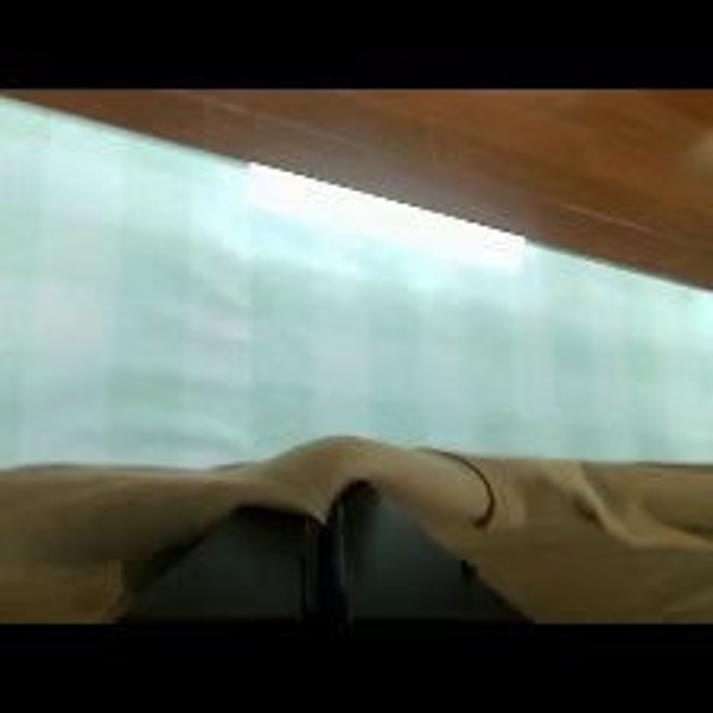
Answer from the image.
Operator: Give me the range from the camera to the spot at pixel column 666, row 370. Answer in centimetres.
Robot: 59.4 centimetres
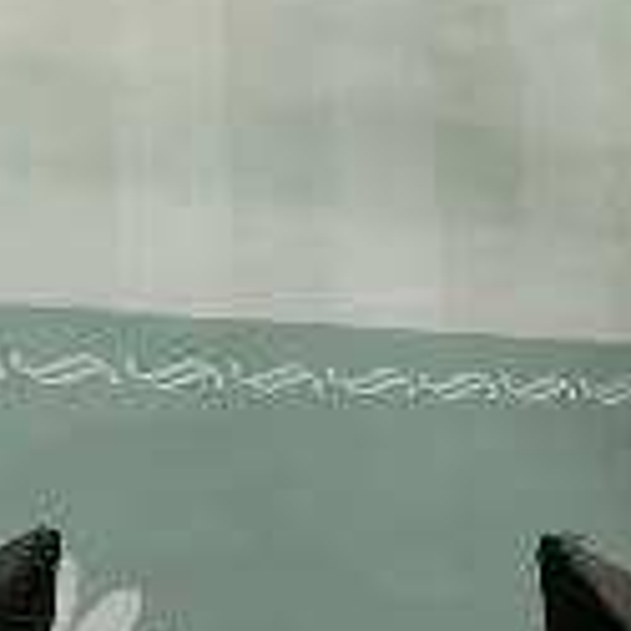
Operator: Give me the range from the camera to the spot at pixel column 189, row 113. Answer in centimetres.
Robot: 39.5 centimetres
